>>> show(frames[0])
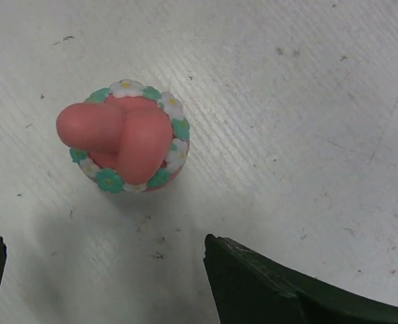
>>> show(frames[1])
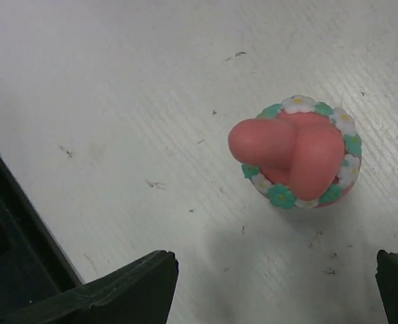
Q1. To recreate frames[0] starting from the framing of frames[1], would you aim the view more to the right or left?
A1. right

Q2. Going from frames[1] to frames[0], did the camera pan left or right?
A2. right

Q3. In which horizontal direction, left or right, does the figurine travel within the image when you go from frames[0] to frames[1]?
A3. right

